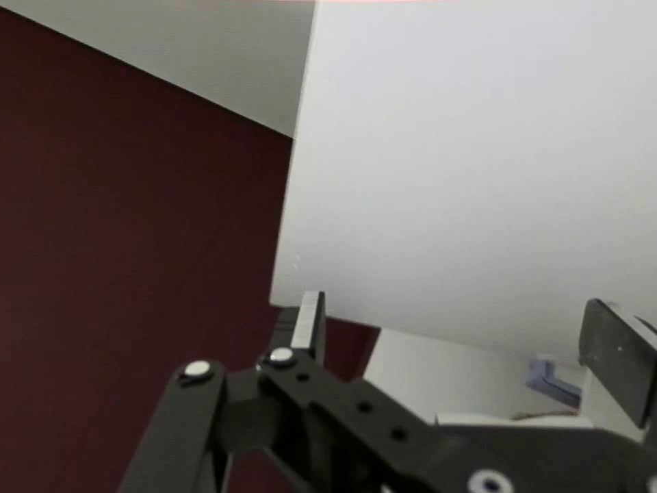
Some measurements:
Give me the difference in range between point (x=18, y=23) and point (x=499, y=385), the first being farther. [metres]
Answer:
0.31 m
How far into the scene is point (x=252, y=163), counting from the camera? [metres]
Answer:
1.58 m
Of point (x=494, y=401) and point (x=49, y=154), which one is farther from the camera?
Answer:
point (x=49, y=154)
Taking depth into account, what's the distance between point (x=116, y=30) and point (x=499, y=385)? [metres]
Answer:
1.50 m
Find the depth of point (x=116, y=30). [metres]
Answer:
1.43 m
